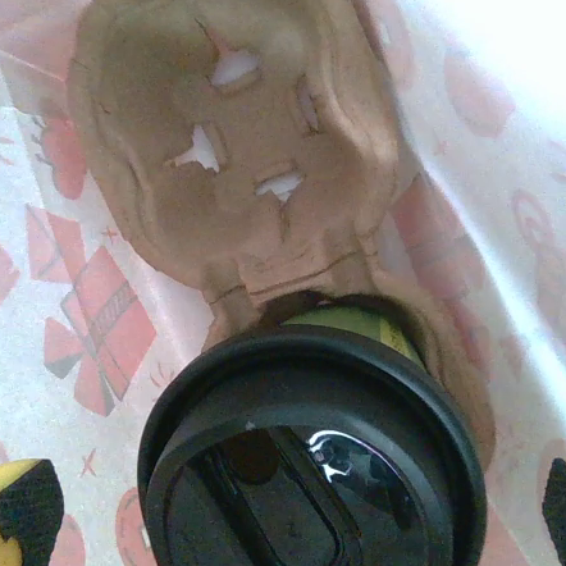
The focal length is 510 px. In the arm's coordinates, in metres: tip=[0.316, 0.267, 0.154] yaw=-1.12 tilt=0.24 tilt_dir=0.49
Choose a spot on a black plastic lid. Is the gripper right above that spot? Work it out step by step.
Black plastic lid: at (310, 468)
Where the gripper would land: (304, 455)
Offset right in the image ≈ 0.000 m
Offset up in the image ≈ -0.004 m
Image right, in the arm's axes = (cos(yaw), sin(yaw)) = (cos(-1.12), sin(-1.12)) = (0.436, -0.900)
Image up, in the arm's axes = (-sin(yaw), cos(yaw)) = (0.900, 0.436)
Move = offset right × image right + offset up × image up = 0.000 × (0.436, -0.900) + (-0.004) × (0.900, 0.436) = (-0.004, -0.002) m
New position = tip + move = (0.316, 0.267) + (-0.004, -0.002) = (0.312, 0.265) m
Distance to move = √((-0.004)² + (-0.002)²) = 0.004 m
Lined up (within 0.02 m)? 0.004 < 0.02, so yes
